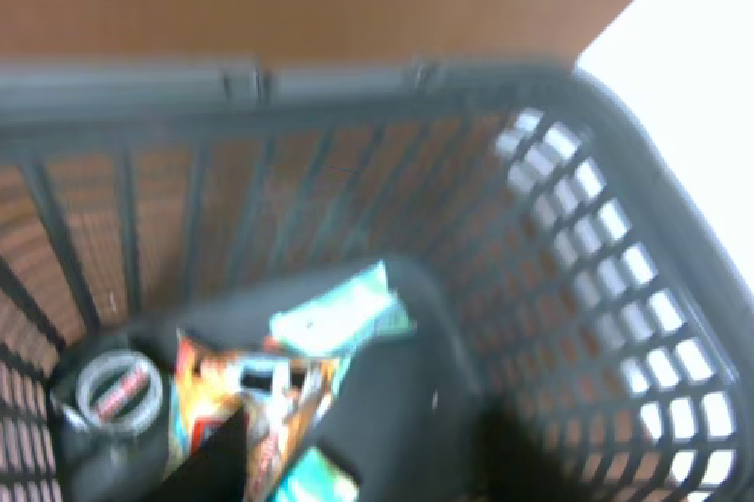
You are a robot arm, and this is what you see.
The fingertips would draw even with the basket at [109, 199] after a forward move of 18.1 centimetres.
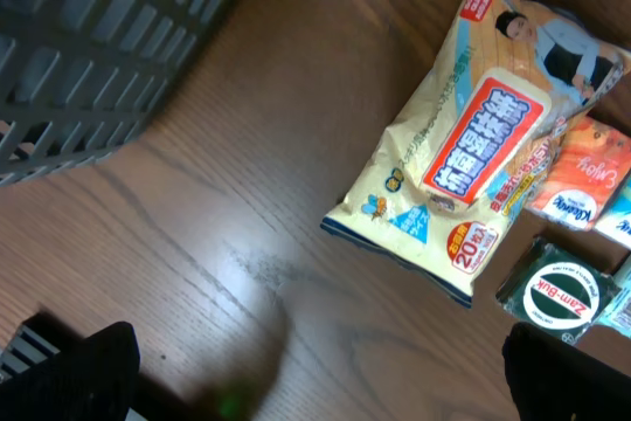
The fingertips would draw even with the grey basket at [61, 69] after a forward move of 10.6 centimetres.
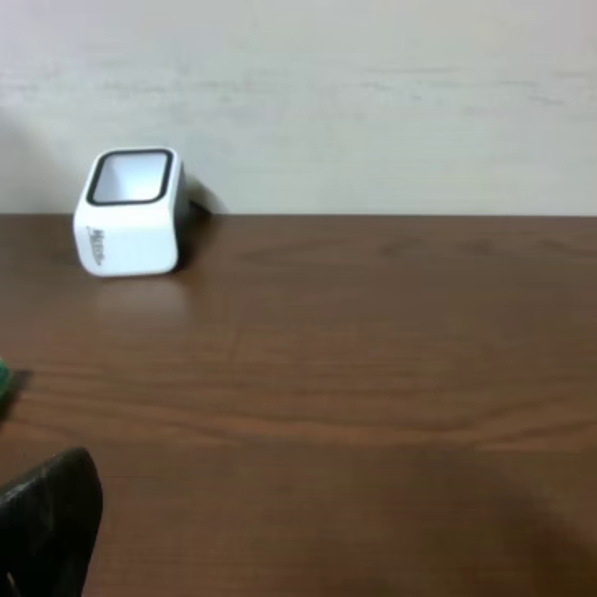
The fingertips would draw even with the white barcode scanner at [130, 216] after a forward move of 38.1 centimetres.
